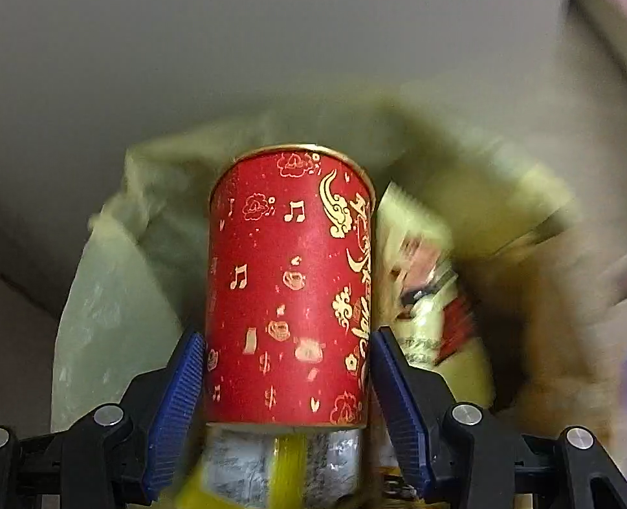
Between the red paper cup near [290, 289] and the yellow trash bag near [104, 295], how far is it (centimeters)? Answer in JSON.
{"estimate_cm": 9.0}

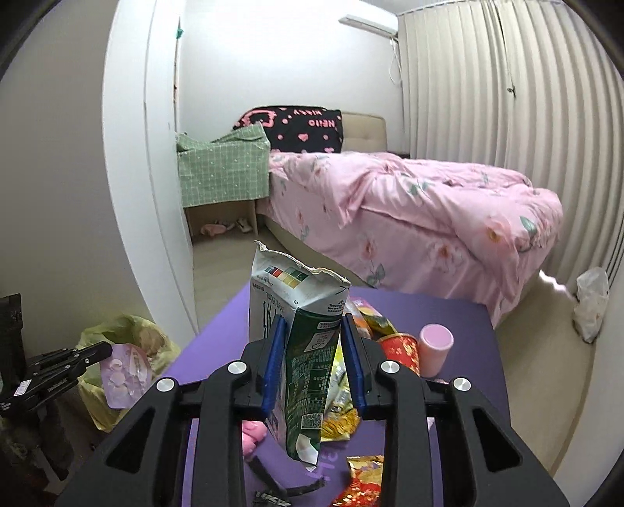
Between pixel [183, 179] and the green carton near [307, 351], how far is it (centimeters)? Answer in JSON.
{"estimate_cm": 180.7}

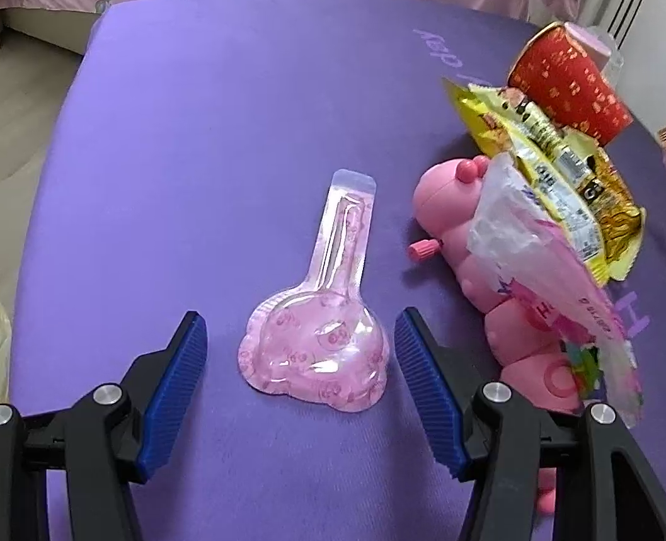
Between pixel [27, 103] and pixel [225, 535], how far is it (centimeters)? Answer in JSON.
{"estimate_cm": 127.6}

